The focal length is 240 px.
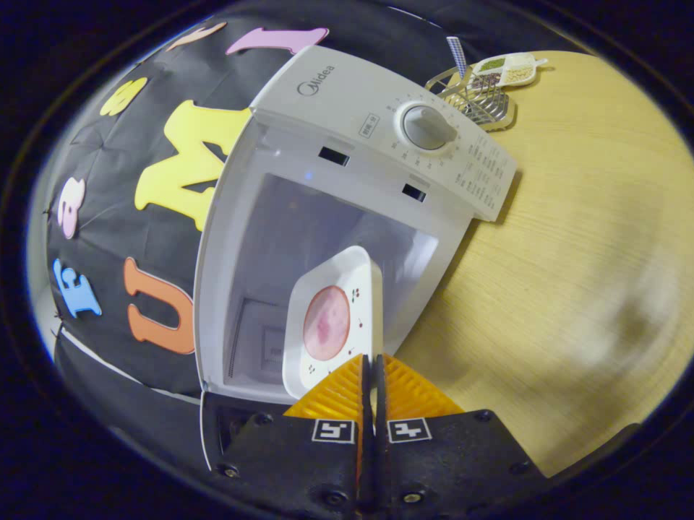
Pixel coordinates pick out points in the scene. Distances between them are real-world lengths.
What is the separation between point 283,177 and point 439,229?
154 millimetres

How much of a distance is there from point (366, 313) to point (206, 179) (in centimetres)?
55.3

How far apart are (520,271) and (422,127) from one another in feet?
0.535

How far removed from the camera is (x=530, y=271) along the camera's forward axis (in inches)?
6.20

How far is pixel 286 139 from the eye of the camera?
0.469ft

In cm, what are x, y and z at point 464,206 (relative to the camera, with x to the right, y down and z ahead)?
(11.1, -5.8, 19.5)

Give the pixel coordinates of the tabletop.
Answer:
(580, 239)

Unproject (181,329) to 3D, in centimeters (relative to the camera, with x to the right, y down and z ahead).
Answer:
(-51.1, 23.4, 54.4)

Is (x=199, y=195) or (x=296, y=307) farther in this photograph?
(x=199, y=195)

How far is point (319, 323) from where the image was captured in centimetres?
21.3

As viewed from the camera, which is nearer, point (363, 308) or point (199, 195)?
point (363, 308)

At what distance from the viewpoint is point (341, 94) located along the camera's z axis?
11.5 centimetres

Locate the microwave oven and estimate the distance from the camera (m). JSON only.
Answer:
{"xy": [369, 123], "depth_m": 0.129}

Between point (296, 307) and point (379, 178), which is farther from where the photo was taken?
point (296, 307)

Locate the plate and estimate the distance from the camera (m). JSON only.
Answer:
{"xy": [332, 318], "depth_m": 0.200}

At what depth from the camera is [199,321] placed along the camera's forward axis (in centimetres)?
18.7

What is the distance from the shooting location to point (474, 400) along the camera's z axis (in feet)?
0.517

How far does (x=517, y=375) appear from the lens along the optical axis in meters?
0.133

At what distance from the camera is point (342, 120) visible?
12.5 centimetres

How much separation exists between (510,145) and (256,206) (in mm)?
296
